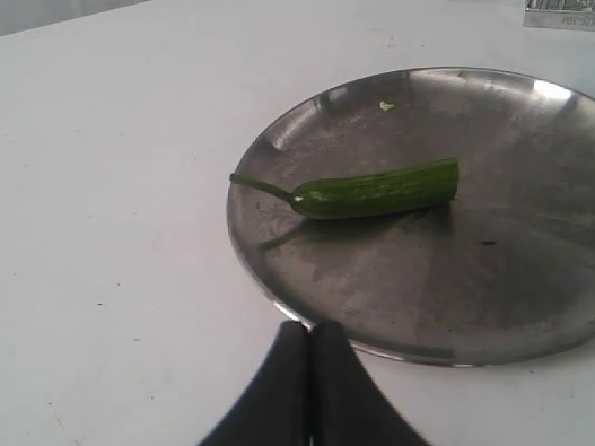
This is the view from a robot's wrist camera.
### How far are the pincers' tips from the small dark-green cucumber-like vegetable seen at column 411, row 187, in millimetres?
216 mm

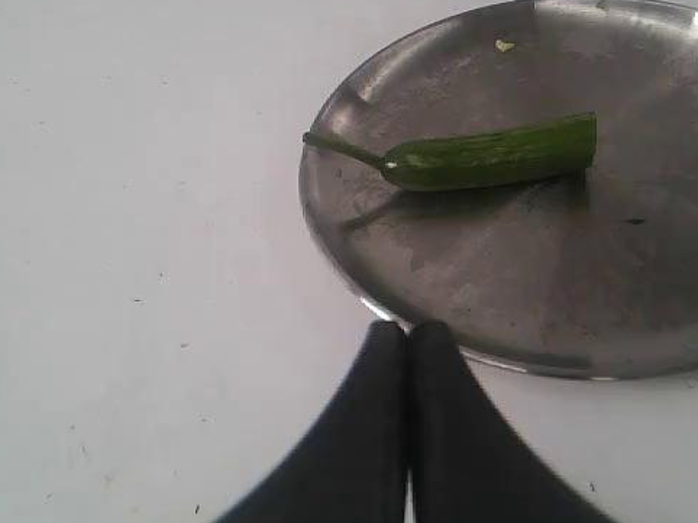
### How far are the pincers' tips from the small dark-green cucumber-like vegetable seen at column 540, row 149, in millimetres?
217 mm

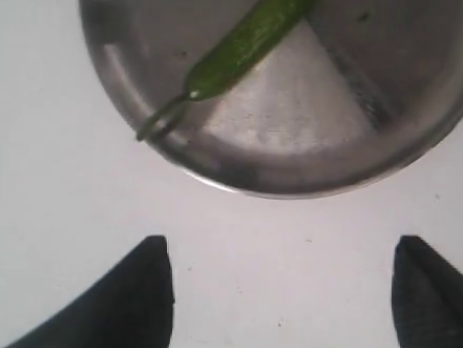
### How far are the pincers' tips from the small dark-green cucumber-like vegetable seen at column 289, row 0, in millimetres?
212 mm

